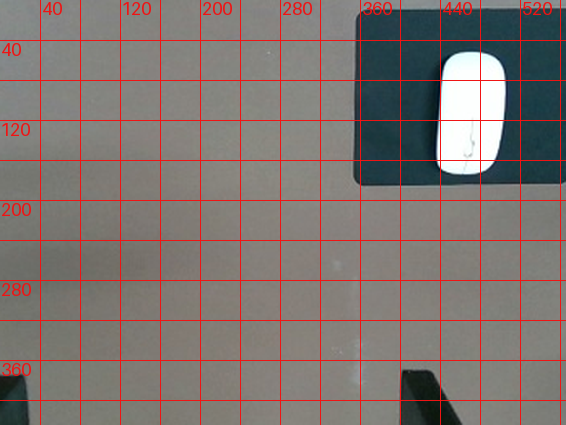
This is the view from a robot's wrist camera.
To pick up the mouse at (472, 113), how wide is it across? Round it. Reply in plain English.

6 centimeters wide.

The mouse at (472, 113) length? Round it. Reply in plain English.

Somewhere around 11 centimeters.

